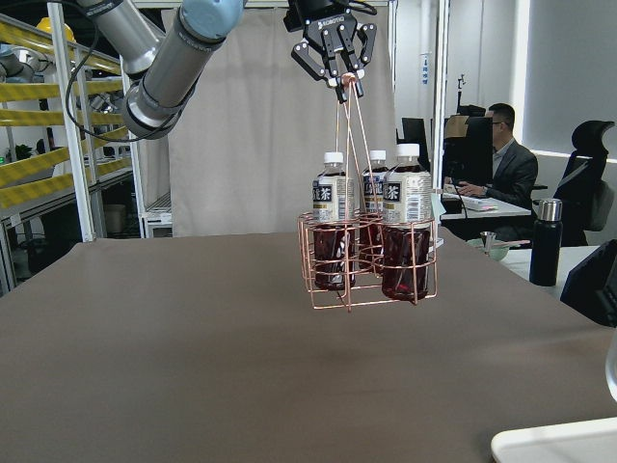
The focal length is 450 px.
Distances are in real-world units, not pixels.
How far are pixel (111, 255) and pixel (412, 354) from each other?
0.963 meters

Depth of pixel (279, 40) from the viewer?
1.960 meters

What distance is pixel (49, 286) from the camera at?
1.061 meters

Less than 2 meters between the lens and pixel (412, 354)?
yes

